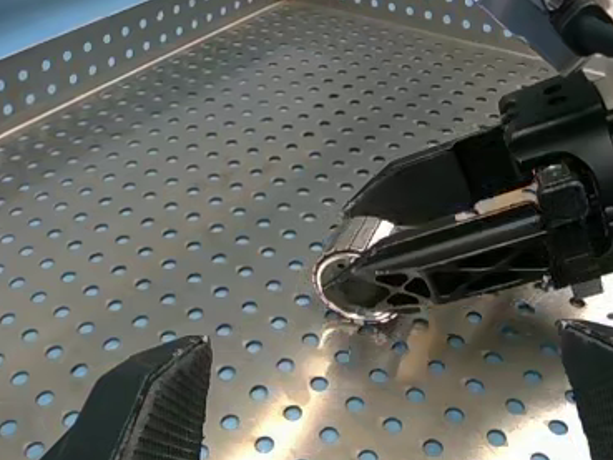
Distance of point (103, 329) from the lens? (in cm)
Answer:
25.7 cm
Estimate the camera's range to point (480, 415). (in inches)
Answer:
8.4 in
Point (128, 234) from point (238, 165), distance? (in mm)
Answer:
72 mm
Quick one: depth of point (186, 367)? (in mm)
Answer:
95 mm
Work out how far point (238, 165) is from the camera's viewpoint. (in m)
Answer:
0.347 m
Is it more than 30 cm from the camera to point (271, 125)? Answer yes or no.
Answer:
yes
